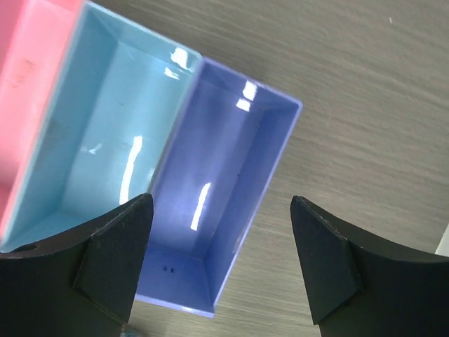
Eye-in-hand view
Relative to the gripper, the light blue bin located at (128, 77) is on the left.
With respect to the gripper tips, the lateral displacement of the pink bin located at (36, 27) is 148 millimetres left.
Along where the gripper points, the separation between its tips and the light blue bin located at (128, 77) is 125 millimetres.
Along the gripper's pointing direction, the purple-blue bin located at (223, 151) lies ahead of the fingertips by 92 millimetres.
